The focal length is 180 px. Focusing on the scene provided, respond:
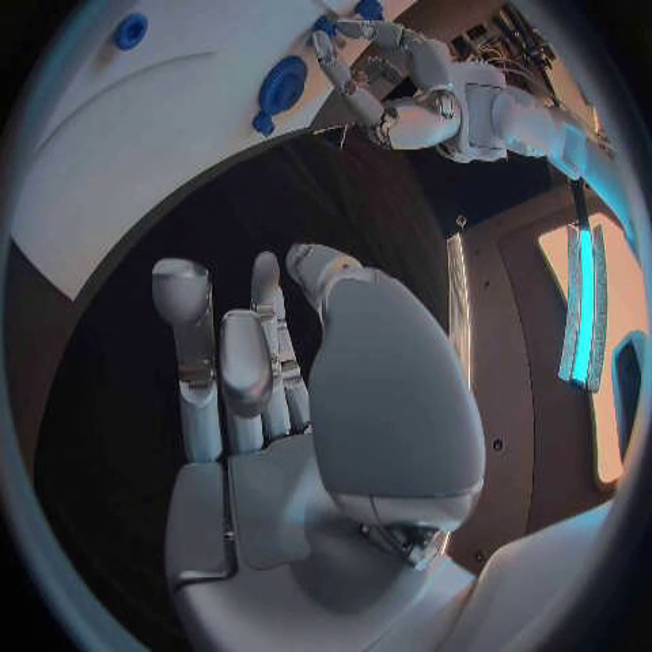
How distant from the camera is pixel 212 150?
5.29 inches

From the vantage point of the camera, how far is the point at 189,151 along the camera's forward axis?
0.356ft

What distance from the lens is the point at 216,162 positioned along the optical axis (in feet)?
0.51

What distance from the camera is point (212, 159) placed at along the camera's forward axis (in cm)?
14.6

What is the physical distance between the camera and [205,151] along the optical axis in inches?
5.01

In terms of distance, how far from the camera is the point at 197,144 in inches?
4.38

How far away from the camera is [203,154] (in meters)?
0.13

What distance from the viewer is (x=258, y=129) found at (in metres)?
0.15
